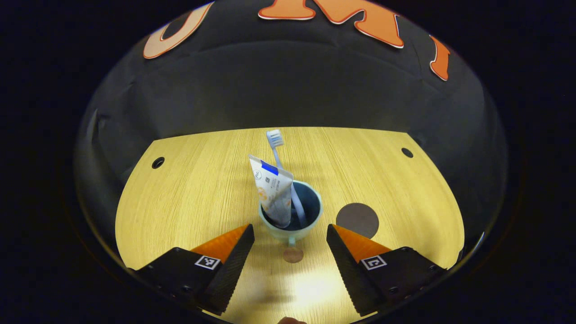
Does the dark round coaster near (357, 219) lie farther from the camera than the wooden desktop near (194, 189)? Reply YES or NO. NO
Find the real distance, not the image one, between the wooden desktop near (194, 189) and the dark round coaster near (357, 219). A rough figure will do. 39 cm
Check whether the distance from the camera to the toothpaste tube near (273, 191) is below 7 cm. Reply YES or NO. NO
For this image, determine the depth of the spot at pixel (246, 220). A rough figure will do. 26 cm
